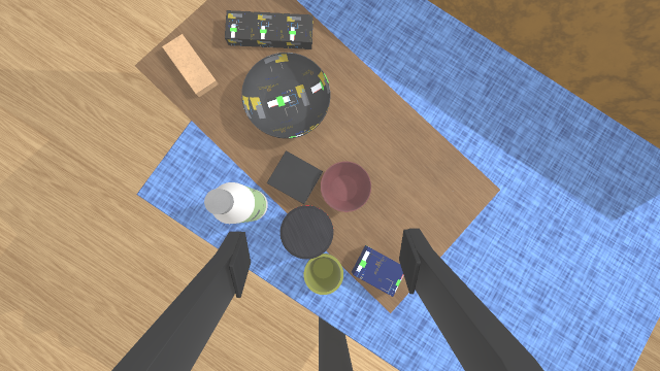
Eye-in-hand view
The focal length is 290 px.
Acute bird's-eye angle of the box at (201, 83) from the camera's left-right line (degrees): 54
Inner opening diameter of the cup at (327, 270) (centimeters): 5.3
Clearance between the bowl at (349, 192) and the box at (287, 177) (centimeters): 1.0
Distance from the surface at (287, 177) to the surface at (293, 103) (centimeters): 13.8
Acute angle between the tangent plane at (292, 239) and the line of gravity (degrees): 90
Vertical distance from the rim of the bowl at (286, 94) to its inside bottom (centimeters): 3.4
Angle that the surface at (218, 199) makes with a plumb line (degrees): 90
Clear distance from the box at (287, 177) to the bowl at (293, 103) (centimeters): 2.0
